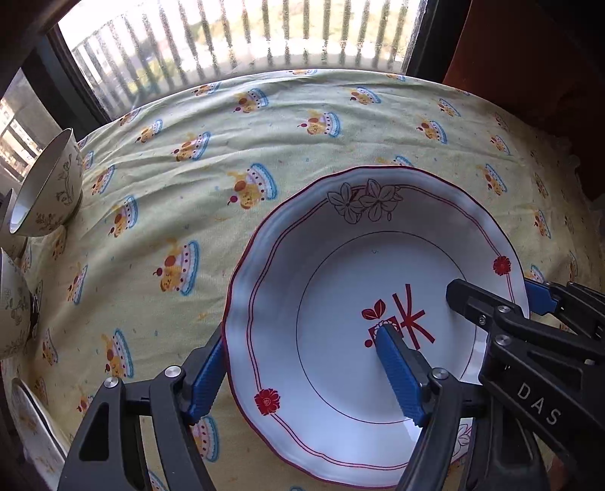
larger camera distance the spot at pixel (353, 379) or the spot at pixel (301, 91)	the spot at pixel (301, 91)
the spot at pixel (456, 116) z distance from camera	19 cm
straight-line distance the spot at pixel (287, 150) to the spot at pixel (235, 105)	9 cm
